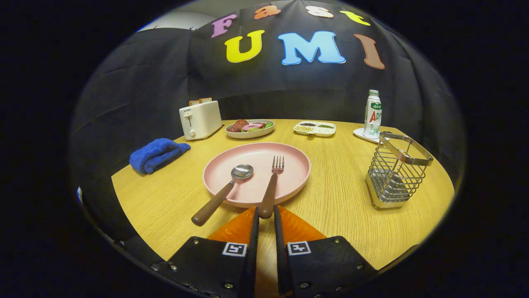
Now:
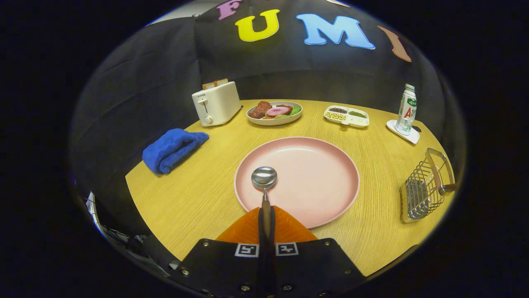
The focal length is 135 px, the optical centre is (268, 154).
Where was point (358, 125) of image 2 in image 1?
[324, 134]
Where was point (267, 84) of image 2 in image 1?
[246, 104]
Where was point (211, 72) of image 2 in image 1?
[198, 91]
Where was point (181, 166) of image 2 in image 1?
[163, 168]
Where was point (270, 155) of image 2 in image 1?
[238, 157]
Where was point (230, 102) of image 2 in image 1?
[212, 119]
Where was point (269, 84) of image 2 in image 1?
[248, 104]
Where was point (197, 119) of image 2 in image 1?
[182, 134]
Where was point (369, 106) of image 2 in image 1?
[338, 120]
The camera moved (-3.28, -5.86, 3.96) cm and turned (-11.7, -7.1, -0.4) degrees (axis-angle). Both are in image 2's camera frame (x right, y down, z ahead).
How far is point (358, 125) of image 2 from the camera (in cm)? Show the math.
In image 1: (324, 134)
Lens distortion: too large to triangulate
Depth by eye ≈ 34.3 cm
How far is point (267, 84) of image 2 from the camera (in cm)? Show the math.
In image 1: (246, 104)
Lens distortion: too large to triangulate
Depth by eye ≈ 66.7 cm
